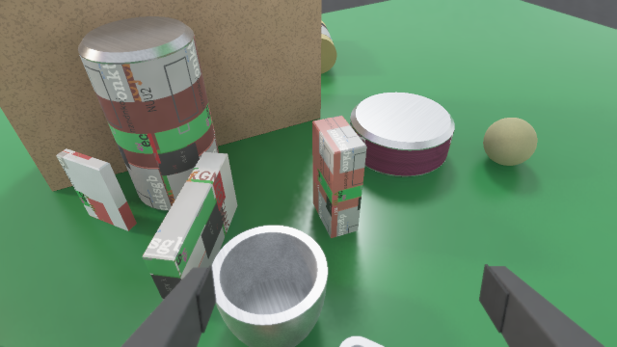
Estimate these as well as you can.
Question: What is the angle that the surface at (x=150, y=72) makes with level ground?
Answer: about 90°

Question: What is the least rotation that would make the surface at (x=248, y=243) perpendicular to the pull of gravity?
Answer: about 88°

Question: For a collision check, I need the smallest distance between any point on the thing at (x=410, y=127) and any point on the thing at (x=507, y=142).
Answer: about 2.6 cm

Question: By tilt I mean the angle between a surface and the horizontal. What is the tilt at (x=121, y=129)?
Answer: about 90°

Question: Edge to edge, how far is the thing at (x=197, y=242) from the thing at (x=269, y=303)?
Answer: about 1.7 cm

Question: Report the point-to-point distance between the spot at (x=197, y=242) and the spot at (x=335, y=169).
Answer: about 8.9 cm

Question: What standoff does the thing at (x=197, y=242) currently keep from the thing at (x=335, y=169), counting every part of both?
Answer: about 5.7 cm

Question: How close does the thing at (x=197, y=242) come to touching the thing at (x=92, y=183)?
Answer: about 5.0 cm

